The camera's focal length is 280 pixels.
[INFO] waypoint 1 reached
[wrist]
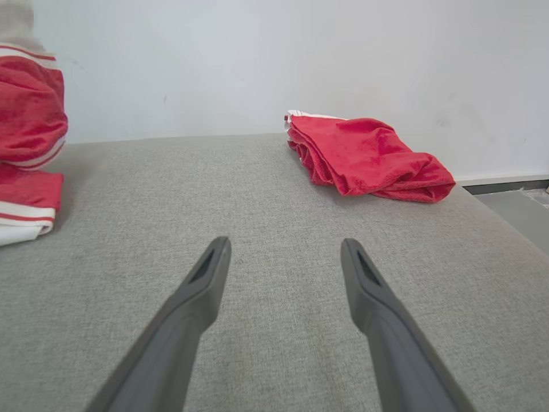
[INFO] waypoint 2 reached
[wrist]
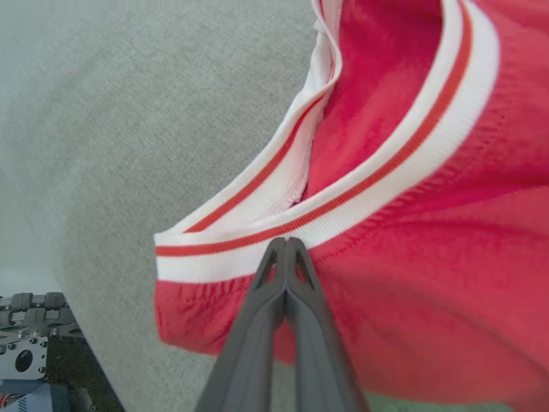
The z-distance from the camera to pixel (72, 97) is 19.6 cm.
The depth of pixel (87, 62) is 20.3 cm.
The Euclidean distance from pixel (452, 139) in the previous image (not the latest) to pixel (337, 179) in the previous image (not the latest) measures 76.4 cm.
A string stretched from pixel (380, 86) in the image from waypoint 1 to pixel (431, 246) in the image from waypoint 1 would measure 58.4 cm.
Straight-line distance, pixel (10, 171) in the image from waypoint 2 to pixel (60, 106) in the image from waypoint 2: 5.8 cm.
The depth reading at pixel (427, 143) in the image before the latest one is 81.7 cm.
